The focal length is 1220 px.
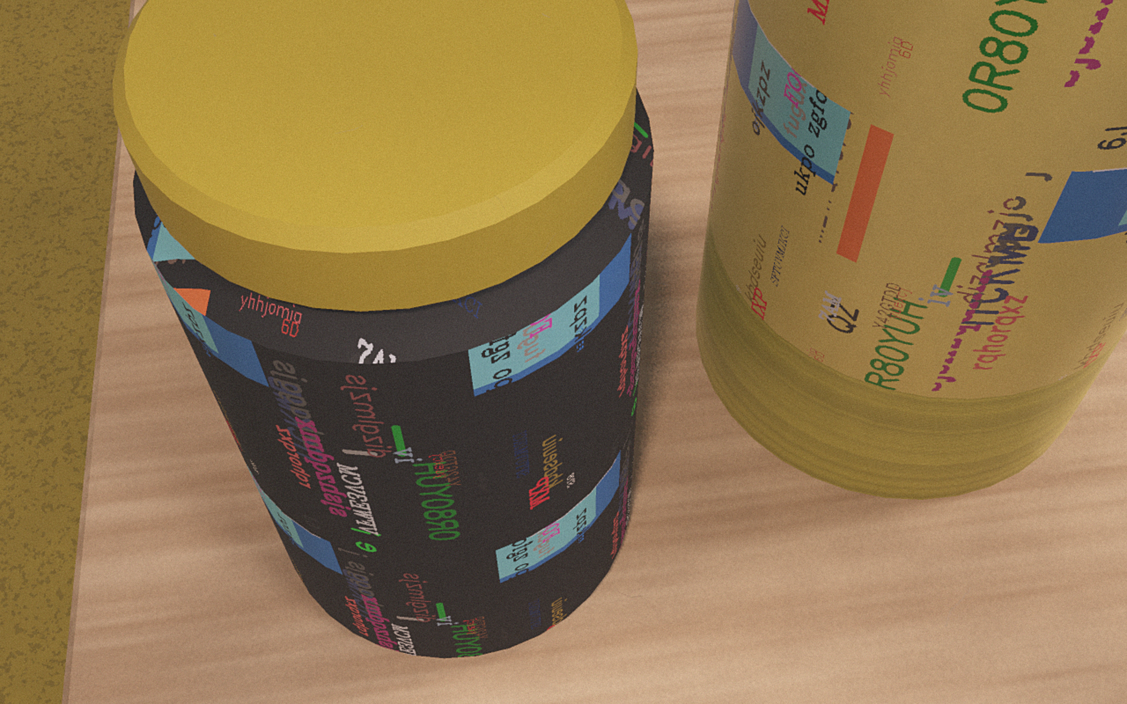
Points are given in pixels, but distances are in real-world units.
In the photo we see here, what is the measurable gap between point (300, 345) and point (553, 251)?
0.03 meters

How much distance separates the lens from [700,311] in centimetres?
27.3

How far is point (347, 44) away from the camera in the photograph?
154 millimetres

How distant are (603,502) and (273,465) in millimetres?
59

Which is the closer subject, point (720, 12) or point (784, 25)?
point (784, 25)

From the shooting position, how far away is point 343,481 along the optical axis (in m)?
0.18

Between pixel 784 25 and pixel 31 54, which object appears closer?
pixel 784 25

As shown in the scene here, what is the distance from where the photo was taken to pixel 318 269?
140mm

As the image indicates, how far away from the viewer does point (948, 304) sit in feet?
0.67

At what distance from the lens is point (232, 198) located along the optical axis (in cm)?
13.9

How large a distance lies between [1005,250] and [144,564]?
17.7cm

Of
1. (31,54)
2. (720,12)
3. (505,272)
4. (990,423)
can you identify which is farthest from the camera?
(31,54)

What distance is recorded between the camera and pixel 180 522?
0.844ft

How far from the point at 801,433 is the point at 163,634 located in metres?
0.14

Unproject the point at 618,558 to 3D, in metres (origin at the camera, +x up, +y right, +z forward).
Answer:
(-0.042, 0.011, 0.251)

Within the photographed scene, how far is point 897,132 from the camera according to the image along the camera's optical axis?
7.04 inches

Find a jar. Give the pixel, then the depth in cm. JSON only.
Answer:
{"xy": [408, 288], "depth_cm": 14.3}

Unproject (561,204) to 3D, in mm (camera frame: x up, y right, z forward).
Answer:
(18, 0, 145)
